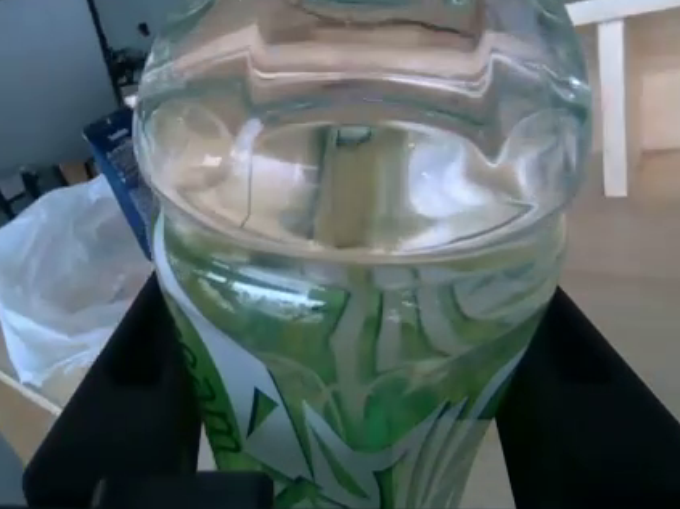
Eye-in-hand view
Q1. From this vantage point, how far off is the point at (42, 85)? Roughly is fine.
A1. 919 mm

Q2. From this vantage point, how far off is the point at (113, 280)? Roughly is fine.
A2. 644 mm

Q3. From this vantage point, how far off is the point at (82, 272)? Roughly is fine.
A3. 616 mm

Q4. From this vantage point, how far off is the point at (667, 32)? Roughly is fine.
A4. 460 mm

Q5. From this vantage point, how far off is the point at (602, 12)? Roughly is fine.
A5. 414 mm

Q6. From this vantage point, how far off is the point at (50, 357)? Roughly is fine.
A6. 442 mm

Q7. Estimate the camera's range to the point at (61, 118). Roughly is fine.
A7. 927 mm

